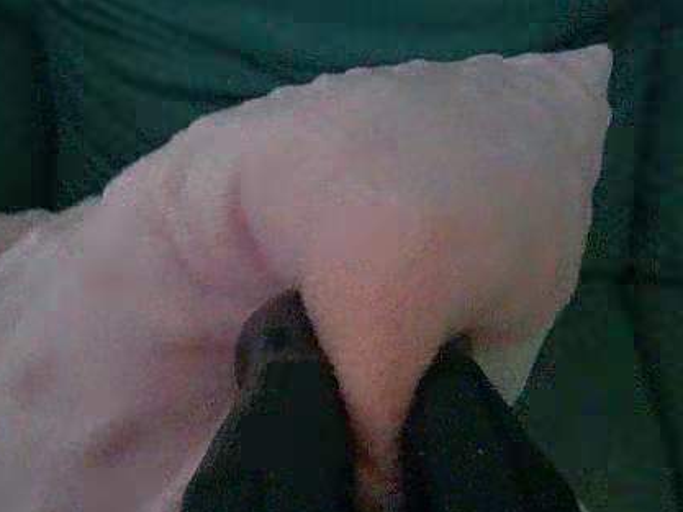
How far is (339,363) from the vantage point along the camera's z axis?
72 millimetres

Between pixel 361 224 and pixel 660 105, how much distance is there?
0.479 metres

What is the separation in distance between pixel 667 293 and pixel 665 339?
49 millimetres

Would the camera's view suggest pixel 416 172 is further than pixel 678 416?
No

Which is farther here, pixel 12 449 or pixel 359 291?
pixel 12 449

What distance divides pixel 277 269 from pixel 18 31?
0.508 meters

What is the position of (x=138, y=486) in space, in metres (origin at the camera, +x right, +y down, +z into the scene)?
(-0.029, 0.033, 0.092)

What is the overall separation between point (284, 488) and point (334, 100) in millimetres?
62

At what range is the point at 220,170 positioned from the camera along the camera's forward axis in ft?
0.345

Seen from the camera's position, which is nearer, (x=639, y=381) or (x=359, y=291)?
(x=359, y=291)

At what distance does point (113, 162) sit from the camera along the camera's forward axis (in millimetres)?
499

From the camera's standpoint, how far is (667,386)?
0.437 meters

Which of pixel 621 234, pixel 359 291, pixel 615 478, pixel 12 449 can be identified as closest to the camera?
pixel 359 291

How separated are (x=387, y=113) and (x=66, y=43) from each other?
457mm

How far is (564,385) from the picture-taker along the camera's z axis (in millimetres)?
436

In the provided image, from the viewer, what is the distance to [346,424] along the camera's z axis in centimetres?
6.9

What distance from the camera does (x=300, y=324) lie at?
0.256 feet

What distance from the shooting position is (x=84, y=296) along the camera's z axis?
0.112 meters

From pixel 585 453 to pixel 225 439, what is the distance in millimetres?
381

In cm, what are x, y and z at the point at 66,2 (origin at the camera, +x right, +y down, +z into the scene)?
(-19.8, -18.3, 47.1)

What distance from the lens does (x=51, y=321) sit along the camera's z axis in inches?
4.39

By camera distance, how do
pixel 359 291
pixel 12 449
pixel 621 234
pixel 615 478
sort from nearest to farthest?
pixel 359 291, pixel 12 449, pixel 615 478, pixel 621 234

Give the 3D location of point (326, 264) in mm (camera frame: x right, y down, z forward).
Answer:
(-2, 1, 78)
